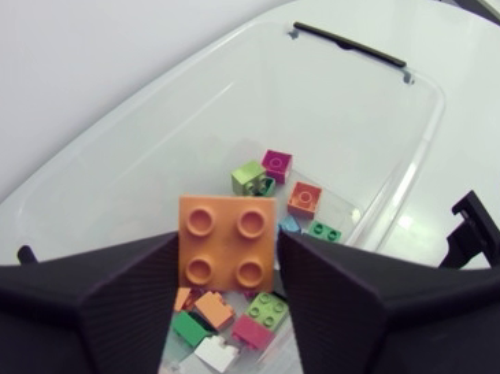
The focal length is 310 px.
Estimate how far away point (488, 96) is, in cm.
41.4
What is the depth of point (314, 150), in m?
0.337
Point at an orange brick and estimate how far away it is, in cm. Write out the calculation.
Pixel: (226, 225)
Edge pixels: (225, 289), (227, 197)
Apparent size = √((227 - 225)² + (289 - 197)²) = 92 px
Physical size ≈ 3.0 cm
Depth = focal length × physical size / apparent size = 310 × 3.0 / 92 = 10.1 cm
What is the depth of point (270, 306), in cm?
25.8
